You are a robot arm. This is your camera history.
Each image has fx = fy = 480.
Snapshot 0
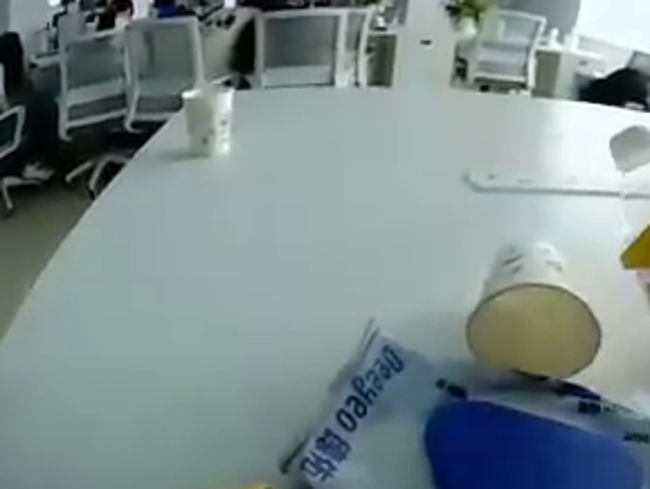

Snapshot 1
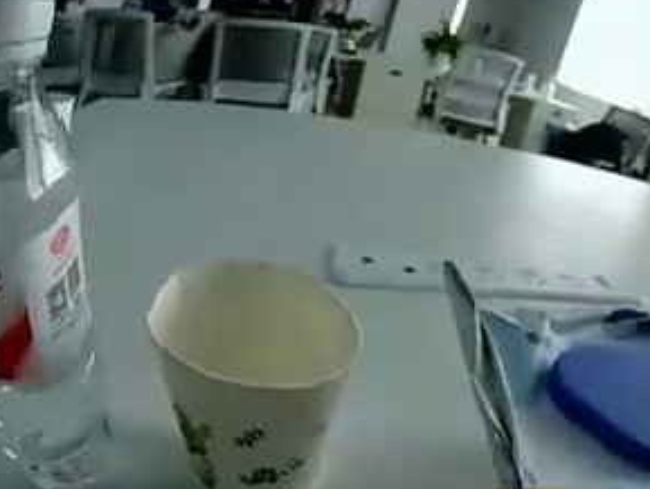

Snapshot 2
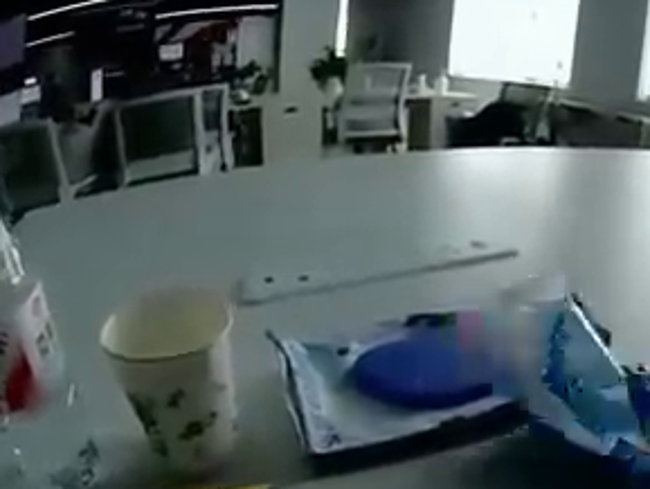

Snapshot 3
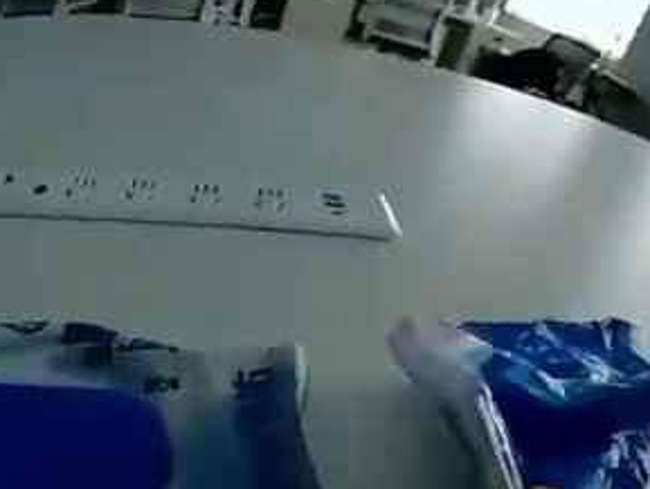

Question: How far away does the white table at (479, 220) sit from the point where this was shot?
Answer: ~343 mm.

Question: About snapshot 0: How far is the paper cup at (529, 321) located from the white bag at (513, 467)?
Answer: ~80 mm.

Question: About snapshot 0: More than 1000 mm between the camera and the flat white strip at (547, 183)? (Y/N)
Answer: N.

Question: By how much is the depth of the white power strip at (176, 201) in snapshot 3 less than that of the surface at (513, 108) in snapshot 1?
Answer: 2790 mm.

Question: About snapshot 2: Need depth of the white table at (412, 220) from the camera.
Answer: ~599 mm.

